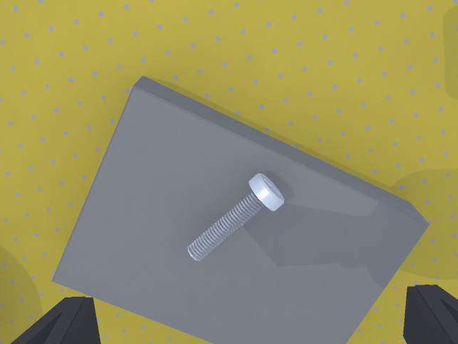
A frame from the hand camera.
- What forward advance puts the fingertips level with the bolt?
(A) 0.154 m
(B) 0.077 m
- (B) 0.077 m
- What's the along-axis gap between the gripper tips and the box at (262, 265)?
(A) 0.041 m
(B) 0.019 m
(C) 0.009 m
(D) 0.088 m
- (D) 0.088 m
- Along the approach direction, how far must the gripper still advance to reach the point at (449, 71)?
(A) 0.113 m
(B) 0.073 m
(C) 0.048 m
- (A) 0.113 m
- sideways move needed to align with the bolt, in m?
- 0.002 m to the left.
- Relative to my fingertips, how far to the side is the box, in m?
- 0.009 m to the right.
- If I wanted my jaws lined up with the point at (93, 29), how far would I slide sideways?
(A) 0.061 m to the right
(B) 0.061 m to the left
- (B) 0.061 m to the left
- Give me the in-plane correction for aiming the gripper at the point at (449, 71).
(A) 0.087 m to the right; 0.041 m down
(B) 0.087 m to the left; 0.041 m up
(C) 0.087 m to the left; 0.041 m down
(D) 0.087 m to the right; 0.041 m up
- (D) 0.087 m to the right; 0.041 m up
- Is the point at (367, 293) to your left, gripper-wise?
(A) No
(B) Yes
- (A) No
